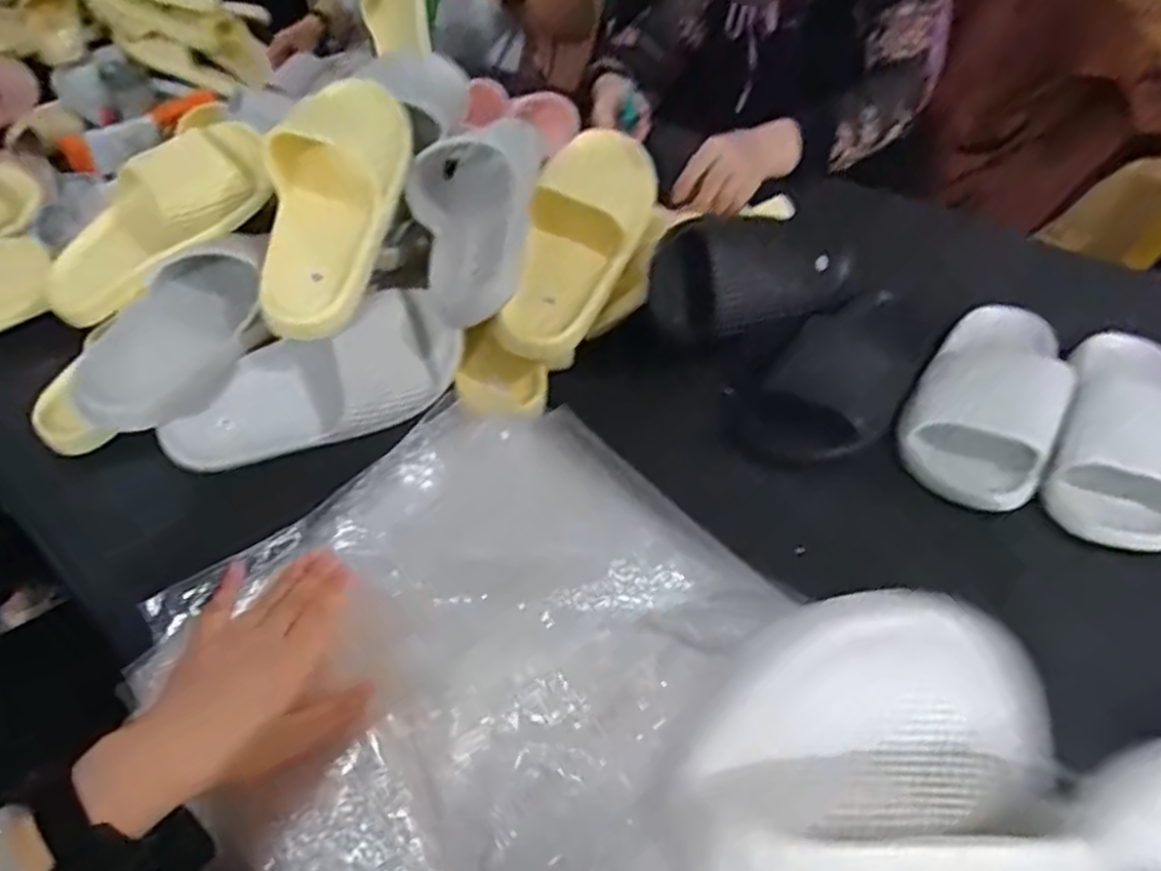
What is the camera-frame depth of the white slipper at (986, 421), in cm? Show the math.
Opposite edges: (1027, 311), (951, 504)
Physical span parallel to the image plane ≈ 17.8 cm
Span in the image = √((1027 − 951)² + (504 − 311)²) = 207 px
Focal length ≈ 780 px
Depth = focal length × physical span / span in the image = 780 × 17.8 / 207 = 67.1 cm
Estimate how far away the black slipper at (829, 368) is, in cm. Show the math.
Opposite edges: (754, 457), (916, 312)
Physical span parallel to the image plane ≈ 19.8 cm
Span in the image = √((916 − 754)² + (457 − 312)²) = 217 px
Depth = focal length × physical span / span in the image = 780 × 19.8 / 217 = 71.2 cm
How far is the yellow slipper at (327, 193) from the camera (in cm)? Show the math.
Opposite edges: (339, 80), (332, 336)
Physical span parallel to the image plane ≈ 21.3 cm
Span in the image = √((339 − 332)² + (336 − 80)²) = 256 px
Depth = focal length × physical span / span in the image = 780 × 21.3 / 256 = 64.9 cm
